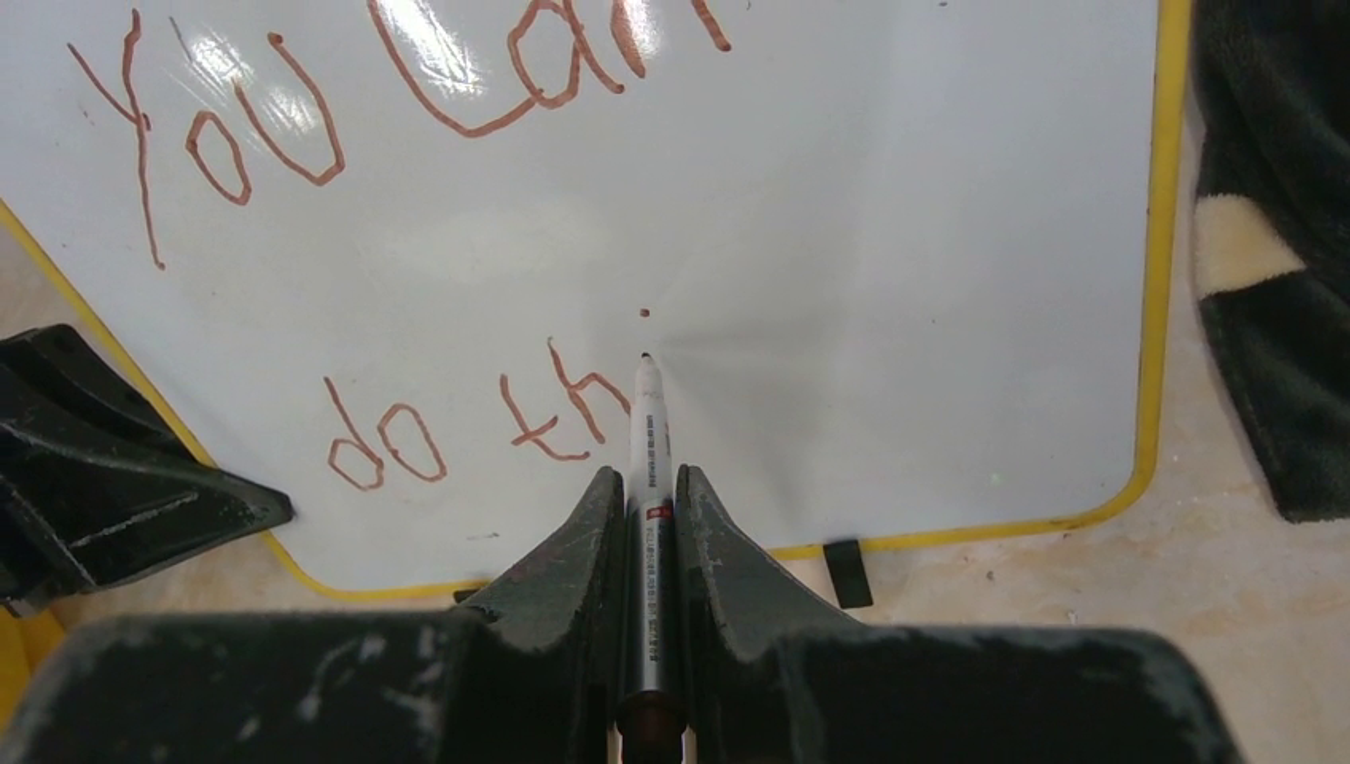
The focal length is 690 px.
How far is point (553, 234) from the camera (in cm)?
20.7
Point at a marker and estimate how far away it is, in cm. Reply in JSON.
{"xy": [648, 720], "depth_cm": 8.5}
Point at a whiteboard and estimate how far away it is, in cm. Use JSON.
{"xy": [386, 207], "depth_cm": 21.0}
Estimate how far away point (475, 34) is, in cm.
17.8
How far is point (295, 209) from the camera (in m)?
0.214
